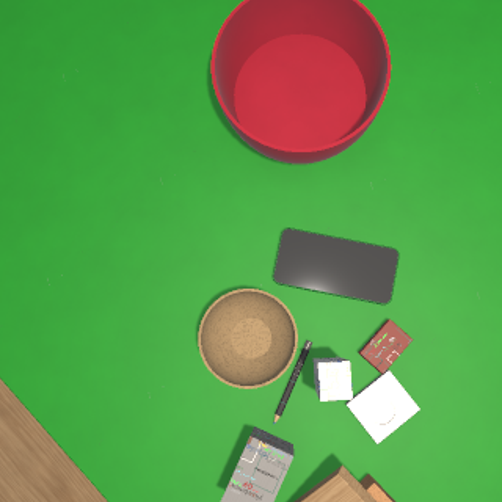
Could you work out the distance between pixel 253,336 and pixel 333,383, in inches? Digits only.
6.5
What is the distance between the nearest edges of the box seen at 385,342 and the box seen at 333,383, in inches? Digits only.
0.9
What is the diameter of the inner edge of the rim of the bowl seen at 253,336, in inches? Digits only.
4.4
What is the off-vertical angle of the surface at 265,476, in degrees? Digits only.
90
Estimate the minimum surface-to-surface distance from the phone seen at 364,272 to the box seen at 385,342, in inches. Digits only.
0.7
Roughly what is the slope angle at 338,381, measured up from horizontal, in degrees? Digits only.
0
